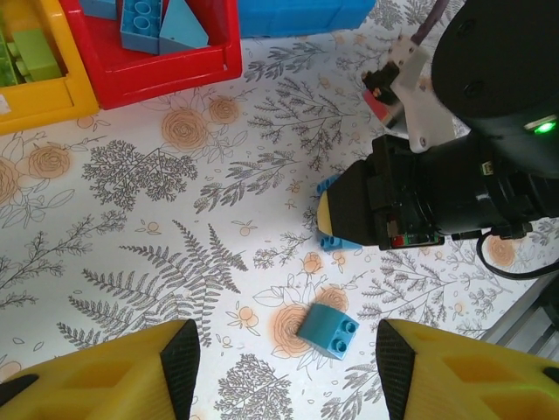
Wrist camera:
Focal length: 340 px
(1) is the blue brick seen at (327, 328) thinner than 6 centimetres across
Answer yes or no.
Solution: yes
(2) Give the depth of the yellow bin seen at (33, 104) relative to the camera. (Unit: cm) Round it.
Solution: around 23 centimetres
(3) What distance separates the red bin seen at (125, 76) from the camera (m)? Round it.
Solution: around 0.25 metres
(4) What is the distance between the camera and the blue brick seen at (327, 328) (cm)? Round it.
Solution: around 26 centimetres
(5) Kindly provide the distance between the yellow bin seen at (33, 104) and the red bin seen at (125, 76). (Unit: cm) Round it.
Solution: around 6 centimetres
